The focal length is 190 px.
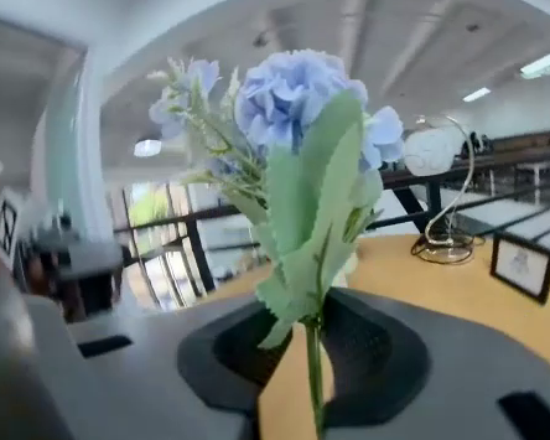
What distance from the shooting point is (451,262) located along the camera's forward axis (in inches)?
12.76

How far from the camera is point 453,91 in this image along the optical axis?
10.064 ft

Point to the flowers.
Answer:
(295, 118)

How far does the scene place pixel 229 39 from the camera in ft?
6.393

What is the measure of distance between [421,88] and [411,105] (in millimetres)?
597

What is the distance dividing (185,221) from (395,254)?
38.00 inches

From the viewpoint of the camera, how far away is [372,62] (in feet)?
9.446

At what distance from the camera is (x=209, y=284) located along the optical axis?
3.472 ft

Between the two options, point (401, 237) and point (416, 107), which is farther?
point (416, 107)

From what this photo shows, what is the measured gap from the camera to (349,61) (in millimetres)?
2886

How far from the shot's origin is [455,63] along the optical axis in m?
2.062

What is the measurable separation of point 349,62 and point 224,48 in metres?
2.640

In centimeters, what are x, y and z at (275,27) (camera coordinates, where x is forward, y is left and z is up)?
(176.7, 10.2, 255.1)

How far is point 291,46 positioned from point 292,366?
3.965 meters

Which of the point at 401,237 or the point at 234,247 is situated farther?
the point at 234,247

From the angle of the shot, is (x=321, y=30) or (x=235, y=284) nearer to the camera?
(x=235, y=284)

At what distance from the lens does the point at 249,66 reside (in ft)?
8.921

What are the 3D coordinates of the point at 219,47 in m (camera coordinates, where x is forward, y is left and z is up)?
(2.101, 0.931, 2.502)
